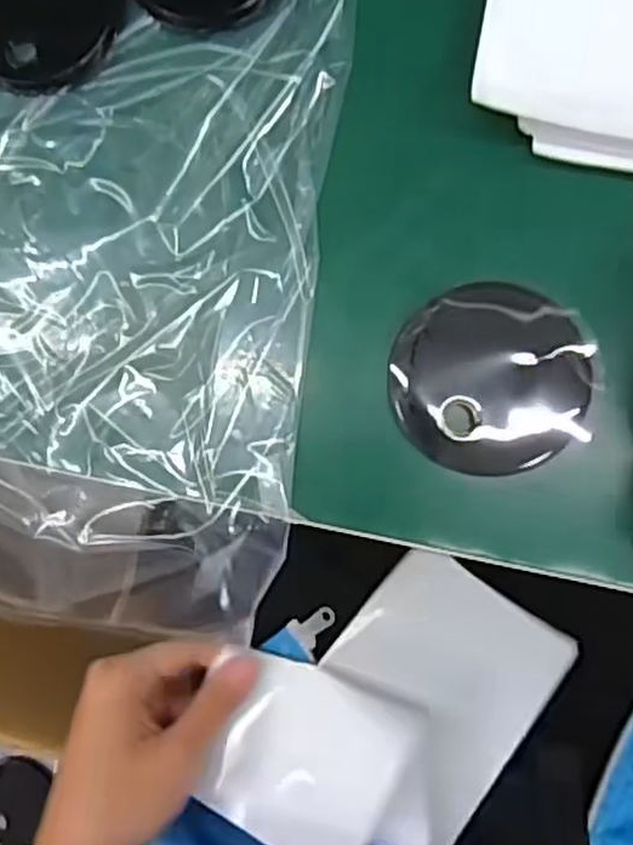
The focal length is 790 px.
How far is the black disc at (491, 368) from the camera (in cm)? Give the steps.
Opposite edges: (386, 379), (595, 379)
True size ≈ 8.5 cm
Size in the image = 595 - 386 = 209 px
Distance = focal length * true size / size in the image = 790 * 8.5 / 209 = 32.1 cm
